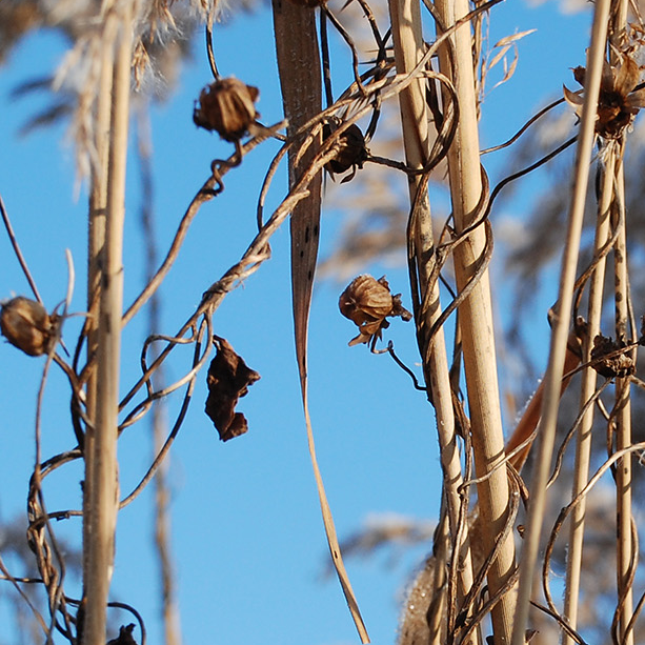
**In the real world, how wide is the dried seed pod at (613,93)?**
18 millimeters, roughly.

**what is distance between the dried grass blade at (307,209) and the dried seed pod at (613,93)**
It comes to 78 millimeters.

